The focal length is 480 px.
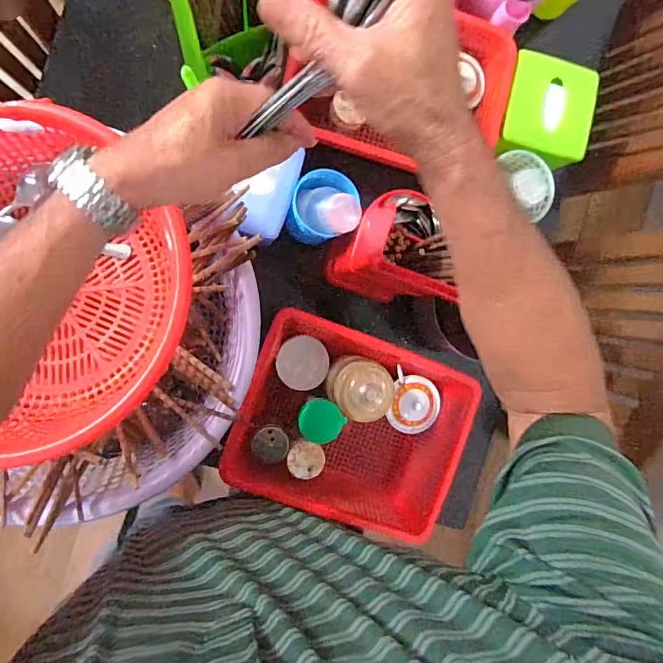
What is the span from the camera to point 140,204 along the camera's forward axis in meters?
0.306

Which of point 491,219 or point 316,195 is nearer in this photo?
point 491,219

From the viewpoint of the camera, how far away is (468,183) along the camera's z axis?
0.294m

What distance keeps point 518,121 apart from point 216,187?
526 mm

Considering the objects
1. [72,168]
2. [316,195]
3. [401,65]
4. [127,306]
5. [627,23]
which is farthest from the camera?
[627,23]

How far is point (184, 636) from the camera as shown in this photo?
273 millimetres

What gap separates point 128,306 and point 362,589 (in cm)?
40.7

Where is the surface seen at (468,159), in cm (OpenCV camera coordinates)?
(8.1, -10.2, 28.6)

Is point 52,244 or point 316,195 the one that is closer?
point 52,244

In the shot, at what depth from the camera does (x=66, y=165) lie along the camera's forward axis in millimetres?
299

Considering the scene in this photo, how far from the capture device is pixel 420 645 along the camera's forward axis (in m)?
0.260

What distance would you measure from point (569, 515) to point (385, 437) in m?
0.443

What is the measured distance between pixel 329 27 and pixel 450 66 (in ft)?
0.237

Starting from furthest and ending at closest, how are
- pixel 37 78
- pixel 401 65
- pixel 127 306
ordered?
pixel 37 78, pixel 127 306, pixel 401 65

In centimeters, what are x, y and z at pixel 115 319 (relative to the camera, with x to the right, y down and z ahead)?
(-25.3, -1.4, 55.4)

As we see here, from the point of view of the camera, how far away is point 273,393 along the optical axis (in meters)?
0.710

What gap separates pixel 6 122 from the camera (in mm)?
470

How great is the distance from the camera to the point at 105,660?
0.817ft

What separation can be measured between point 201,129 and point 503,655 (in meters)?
0.340

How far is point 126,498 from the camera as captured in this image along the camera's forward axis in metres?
0.548

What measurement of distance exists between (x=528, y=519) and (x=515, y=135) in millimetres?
548

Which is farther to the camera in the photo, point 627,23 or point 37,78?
point 627,23

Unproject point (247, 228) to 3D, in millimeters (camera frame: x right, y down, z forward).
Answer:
(-108, -131, 605)
